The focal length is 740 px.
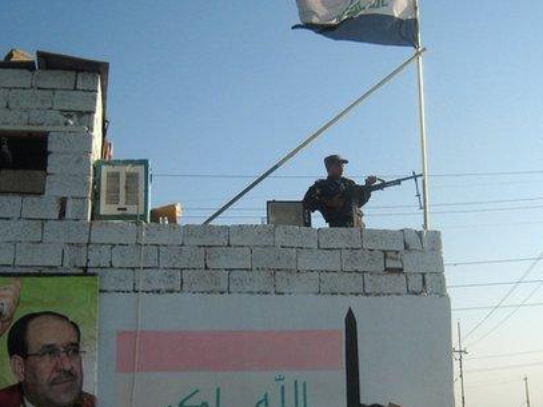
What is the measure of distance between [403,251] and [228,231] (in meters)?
2.09

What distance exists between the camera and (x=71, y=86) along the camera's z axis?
8649mm

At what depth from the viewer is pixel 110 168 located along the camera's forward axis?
27.7 ft

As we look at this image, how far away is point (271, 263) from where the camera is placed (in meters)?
8.40

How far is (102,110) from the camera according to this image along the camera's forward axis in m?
9.53

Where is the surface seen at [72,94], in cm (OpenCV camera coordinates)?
(-232, -127, 861)

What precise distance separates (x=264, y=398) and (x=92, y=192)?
300 centimetres

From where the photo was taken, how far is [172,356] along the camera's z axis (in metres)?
7.89

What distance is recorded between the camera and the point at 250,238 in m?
8.42

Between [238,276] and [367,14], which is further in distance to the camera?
[367,14]

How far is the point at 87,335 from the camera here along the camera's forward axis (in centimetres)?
775

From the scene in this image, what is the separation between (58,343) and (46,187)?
176 centimetres

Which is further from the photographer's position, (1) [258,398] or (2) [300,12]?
(2) [300,12]

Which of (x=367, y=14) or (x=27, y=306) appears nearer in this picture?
(x=27, y=306)

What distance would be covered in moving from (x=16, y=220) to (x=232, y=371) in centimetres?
288

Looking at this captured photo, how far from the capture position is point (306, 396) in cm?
804

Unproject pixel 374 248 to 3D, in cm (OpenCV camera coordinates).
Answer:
(120, 53, 866)

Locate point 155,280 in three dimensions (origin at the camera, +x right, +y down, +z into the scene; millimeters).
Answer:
(-1271, 848, 8081)

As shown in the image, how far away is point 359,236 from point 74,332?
11.1 ft

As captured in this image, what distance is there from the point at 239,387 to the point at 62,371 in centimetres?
187

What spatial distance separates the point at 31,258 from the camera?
7.96 m
